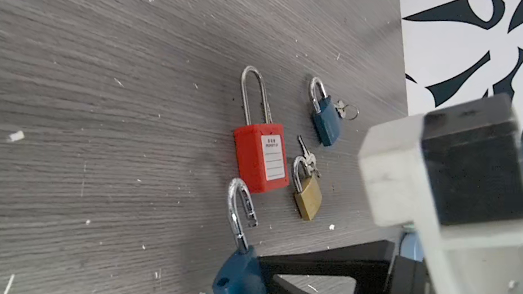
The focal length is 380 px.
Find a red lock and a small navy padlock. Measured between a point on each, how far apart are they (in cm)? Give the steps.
Red lock: at (260, 139), depth ≈ 26.5 cm
Small navy padlock: at (327, 117), depth ≈ 37.9 cm
Offset across the image ≈ 8.9 cm
Depth offset = 37.9 - 26.5 = 11.4 cm
Straight-line distance = √(offset across the image² + depth offset²) = √(8.9² + 11.4²) = 14.5 cm
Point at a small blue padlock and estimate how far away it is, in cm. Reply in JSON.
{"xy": [241, 292], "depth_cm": 19.9}
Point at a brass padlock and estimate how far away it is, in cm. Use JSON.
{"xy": [308, 195], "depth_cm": 34.2}
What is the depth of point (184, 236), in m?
0.23
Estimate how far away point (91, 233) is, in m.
0.18
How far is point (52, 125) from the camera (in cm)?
17.0
